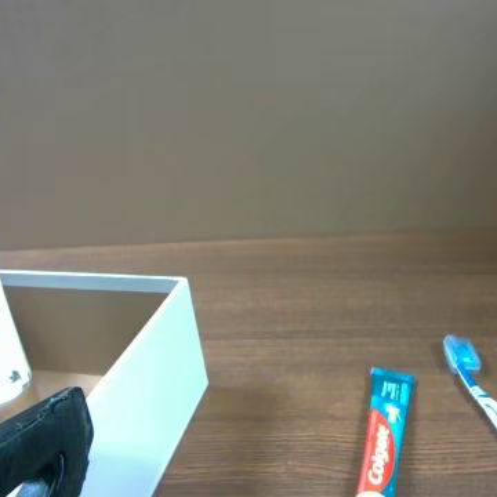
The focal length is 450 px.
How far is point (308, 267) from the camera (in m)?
0.55
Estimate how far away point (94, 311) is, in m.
0.35
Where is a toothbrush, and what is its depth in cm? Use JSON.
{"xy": [463, 358], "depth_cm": 37.2}
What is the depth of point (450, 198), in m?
0.61
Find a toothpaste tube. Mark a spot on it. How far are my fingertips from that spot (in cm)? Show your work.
Where the fingertips would meet: pixel (315, 411), depth ≈ 9.5 cm
Toothpaste tube: pixel (392, 384), depth ≈ 34.8 cm
Forward = object depth − fingertip depth = 34.8 − 9.5 = 25.3 cm
Right of the fingertips ≈ 6.0 cm
Down from the fingertips ≈ 7.2 cm
Straight-line distance = √(forward² + right² + down²) = √(25.3² + 6.0² + 7.2²) = 27.0 cm
